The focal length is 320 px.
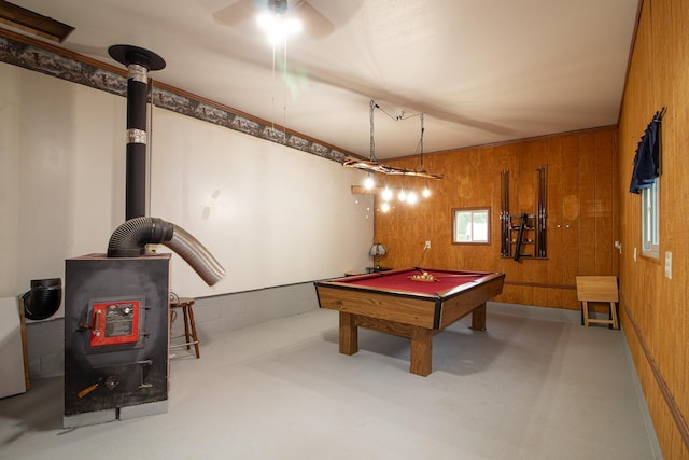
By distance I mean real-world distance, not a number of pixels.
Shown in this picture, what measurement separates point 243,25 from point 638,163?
322cm

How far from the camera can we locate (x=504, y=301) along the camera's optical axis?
19.6ft

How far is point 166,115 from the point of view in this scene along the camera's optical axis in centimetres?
401

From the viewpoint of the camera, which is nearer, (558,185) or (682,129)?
(682,129)

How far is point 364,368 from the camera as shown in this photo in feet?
10.9

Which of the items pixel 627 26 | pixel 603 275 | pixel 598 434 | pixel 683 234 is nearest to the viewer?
pixel 683 234

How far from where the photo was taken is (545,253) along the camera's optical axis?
18.4ft

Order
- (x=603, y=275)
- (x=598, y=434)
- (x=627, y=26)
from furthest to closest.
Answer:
1. (x=603, y=275)
2. (x=627, y=26)
3. (x=598, y=434)

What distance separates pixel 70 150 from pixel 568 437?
497cm

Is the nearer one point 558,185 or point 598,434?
point 598,434

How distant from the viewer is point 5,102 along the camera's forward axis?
9.64 feet

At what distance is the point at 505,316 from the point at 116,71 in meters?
6.62

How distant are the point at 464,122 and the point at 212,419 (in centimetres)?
496

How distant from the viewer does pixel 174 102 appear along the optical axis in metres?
4.11

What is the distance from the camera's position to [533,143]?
5.76 m

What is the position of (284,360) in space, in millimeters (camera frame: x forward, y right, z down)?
(3547, -654, 1426)

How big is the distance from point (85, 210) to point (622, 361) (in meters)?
5.96

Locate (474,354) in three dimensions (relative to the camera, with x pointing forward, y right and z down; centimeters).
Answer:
(373, 149, 144)

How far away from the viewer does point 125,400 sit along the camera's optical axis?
95.5 inches

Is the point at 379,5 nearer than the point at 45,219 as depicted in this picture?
Yes

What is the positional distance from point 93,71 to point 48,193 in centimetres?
139

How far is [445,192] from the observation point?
21.8 feet

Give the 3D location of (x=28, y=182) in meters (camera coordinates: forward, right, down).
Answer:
(3.05, -2.97, -0.45)
